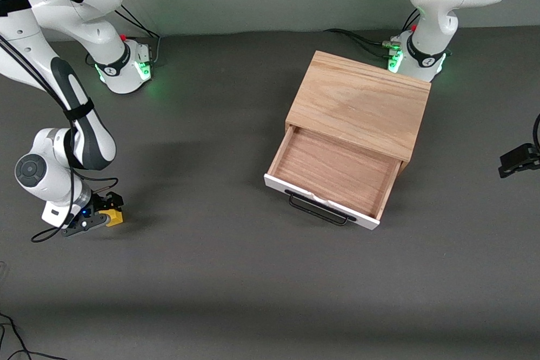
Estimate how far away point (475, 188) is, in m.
1.084
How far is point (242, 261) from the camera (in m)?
1.043
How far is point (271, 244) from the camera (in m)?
1.057
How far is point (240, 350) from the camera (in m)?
0.955
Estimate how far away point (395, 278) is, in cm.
100.2
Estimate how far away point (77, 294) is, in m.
1.018
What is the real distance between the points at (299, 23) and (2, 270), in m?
1.286
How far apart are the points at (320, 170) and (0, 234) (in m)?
1.007
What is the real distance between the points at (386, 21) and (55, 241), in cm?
136.3
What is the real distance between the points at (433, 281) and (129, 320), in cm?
86.3
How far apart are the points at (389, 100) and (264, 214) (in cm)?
48.3
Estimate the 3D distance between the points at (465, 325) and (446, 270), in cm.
15.0
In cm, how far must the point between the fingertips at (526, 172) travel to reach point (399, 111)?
37.0
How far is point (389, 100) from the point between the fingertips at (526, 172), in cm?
40.5
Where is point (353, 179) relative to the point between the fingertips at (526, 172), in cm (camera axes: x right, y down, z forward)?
-23.0, -0.1, 33.7
